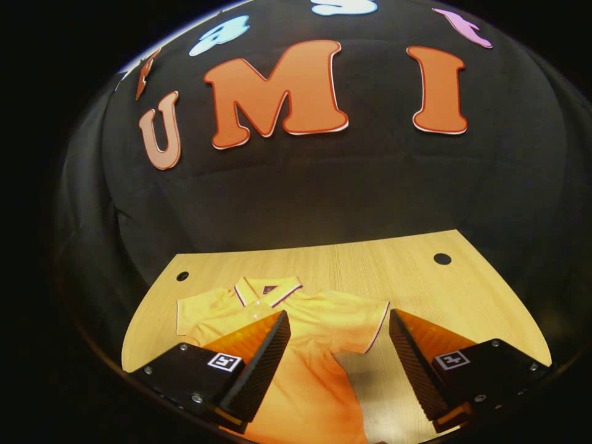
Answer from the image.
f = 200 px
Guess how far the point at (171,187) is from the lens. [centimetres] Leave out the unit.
59.6
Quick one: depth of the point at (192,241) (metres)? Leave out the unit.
0.736
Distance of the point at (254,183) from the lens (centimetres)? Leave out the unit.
53.7
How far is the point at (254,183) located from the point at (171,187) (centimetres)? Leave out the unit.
34.1
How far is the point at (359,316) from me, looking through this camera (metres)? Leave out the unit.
0.348
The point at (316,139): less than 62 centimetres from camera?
yes
